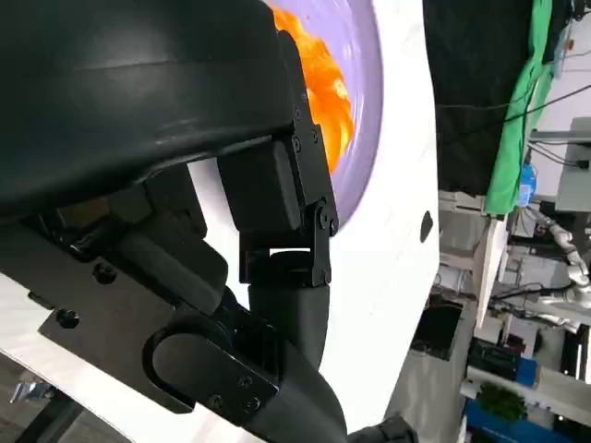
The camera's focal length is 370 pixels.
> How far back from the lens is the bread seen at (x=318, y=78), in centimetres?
20.8 centimetres
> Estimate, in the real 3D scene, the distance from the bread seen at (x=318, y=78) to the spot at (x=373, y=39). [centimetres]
10.8 centimetres
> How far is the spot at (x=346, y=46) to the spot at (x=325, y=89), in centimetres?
9.2 centimetres
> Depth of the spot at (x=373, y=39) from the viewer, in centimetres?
28.3 centimetres
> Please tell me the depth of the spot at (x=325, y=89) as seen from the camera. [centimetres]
21.2 centimetres
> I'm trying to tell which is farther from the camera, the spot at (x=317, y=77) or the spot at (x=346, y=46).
the spot at (x=346, y=46)
